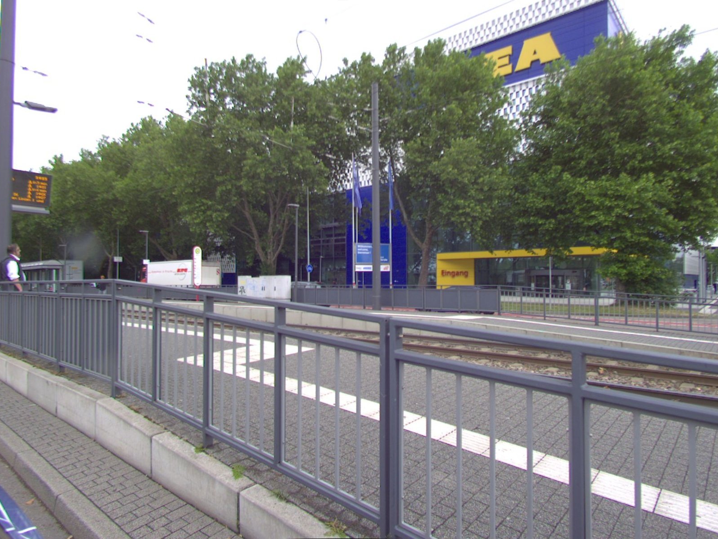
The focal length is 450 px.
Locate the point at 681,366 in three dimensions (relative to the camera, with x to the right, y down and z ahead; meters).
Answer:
(5.81, 1.69, 8.25)

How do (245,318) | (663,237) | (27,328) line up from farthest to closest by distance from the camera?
1. (663,237)
2. (245,318)
3. (27,328)

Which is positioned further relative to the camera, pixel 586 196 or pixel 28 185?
pixel 586 196

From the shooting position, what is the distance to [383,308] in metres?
17.5

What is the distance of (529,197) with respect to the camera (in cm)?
3076

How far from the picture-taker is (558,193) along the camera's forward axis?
30281 millimetres

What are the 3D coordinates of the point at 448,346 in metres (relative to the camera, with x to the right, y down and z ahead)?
(2.20, 1.84, 11.09)

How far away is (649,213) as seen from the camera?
24.5m

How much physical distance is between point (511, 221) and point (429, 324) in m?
24.0

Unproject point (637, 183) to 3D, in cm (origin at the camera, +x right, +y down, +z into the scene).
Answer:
(1552, -464, 2550)

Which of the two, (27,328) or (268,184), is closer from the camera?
(27,328)

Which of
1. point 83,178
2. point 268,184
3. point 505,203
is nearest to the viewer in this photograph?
point 268,184

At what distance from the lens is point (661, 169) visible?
25.8m

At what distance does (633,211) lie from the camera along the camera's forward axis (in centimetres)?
2634

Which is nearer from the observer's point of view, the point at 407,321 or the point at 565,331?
the point at 565,331

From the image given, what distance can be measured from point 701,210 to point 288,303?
76.6 feet

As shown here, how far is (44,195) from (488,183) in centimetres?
2587

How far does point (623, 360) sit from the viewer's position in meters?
8.74

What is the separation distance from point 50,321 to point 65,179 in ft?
155

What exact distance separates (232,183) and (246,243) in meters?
13.7

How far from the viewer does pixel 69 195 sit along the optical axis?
43396 millimetres

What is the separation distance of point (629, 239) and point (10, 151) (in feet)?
90.7

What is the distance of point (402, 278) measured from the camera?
6135cm
